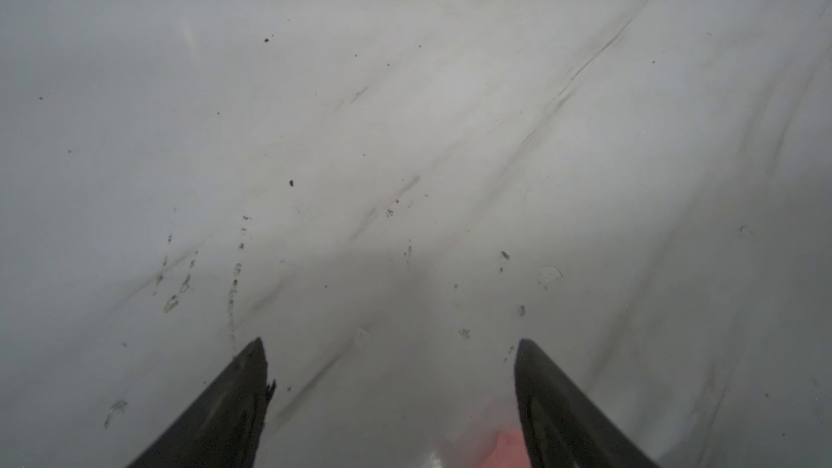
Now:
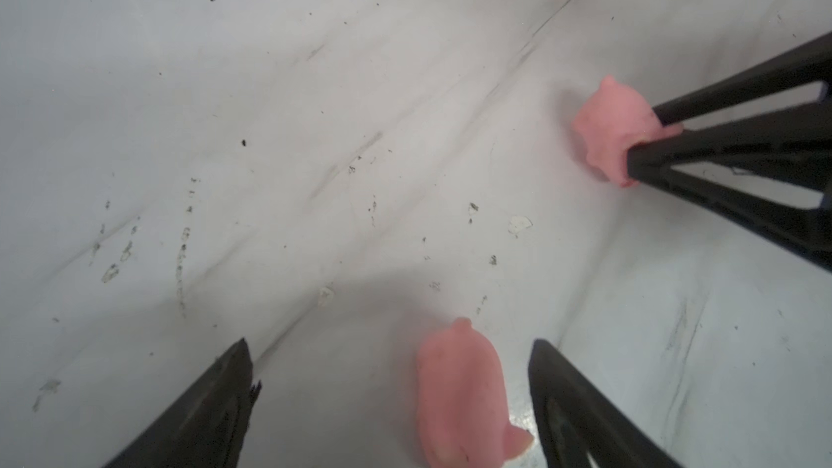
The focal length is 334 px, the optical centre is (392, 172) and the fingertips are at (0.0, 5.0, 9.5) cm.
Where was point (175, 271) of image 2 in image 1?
[227, 305]
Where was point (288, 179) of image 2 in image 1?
[330, 220]
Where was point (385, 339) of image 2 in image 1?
[415, 382]
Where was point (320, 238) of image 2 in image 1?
[358, 279]
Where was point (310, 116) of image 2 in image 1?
[353, 158]
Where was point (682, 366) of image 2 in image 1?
[707, 431]
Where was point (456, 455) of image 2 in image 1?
out of view
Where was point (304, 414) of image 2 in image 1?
[338, 449]
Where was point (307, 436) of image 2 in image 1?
out of view
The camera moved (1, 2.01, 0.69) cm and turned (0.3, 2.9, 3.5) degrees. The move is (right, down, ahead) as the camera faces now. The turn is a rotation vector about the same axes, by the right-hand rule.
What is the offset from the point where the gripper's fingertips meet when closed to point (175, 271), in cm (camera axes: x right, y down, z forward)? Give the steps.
Match in image 1: (227, 305)
Lens distortion: small
Without the rotation = (227, 305) rotated by (-0.3, -2.9, -3.5) degrees = (214, 321)
Parallax in y = 321 - 271 = 50 px
Pixels from centre = 321 - 172 = 149 px
Depth = (focal length · move down - pixels from centre · move ahead) / parallax = (334 · 2.01 - 149 · 0.69) / 50 = (671.34 - 102.81) / 50 = 568.53 / 50 = 11.4 cm
Right of the camera ≈ -7.4 cm
Down from the camera ≈ 3.2 cm
Offset = (right, down, depth) - fingertips = (-7.4, 3.2, 11.4) - (0.0, 5.0, 9.5) = (-7.4, -1.8, 1.9) cm
Between the fingers? no
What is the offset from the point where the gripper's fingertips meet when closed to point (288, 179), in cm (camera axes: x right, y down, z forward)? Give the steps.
Match in image 1: (330, 220)
Lens distortion: small
Without the rotation = (330, 220) rotated by (-0.3, -2.9, -3.5) degrees = (315, 227)
Parallax in y = 227 - 179 = 48 px
Pixels from centre = 227 - 172 = 55 px
Depth = (focal length · move down - pixels from centre · move ahead) / parallax = (334 · 2.01 - 55 · 0.69) / 48 = (671.34 - 37.95) / 48 = 633.39 / 48 = 13.2 cm
Right of the camera = (x - centre x) · depth / focal length = (288 - 392) · 13.2 / 334 = -4.1 cm
Down from the camera = (y - centre y) · depth / focal length = (179 - 172) · 13.2 / 334 = 0.3 cm
Offset = (right, down, depth) - fingertips = (-4.1, 0.3, 13.2) - (0.0, 5.0, 9.5) = (-4.1, -4.7, 3.7) cm
Between the fingers? no
